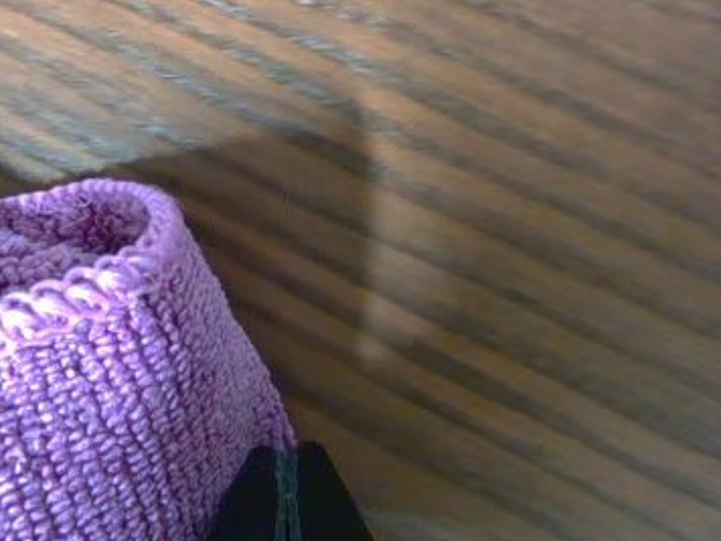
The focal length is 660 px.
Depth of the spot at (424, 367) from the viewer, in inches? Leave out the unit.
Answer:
3.8
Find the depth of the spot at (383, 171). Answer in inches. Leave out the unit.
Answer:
3.6
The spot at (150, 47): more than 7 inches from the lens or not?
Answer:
Nope.
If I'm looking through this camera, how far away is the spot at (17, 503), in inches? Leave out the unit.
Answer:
2.8
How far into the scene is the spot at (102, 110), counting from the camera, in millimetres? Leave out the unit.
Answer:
92
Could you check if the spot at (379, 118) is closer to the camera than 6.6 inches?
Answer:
Yep.
